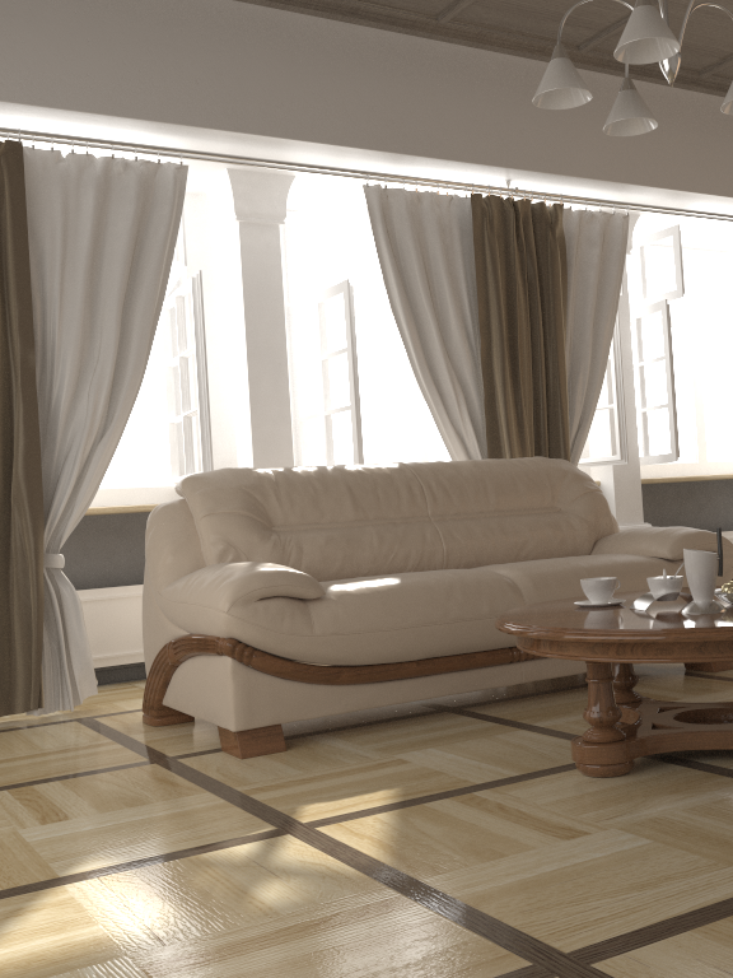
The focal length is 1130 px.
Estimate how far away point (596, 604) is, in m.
3.23
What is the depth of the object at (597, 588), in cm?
323.7
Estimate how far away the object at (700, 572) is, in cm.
288.0
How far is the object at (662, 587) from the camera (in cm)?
305.4
